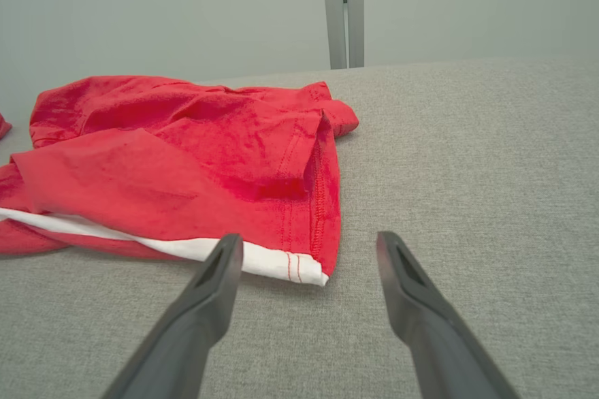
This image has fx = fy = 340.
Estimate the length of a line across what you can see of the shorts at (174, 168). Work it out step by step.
True span ≈ 25.0 cm
Opposite edges: (16, 153), (339, 185)
Span in pixels = √((339 - 16)² + (185 - 153)²) = 325 px
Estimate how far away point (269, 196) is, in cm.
24.0
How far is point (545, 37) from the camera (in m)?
0.657
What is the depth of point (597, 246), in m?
0.187
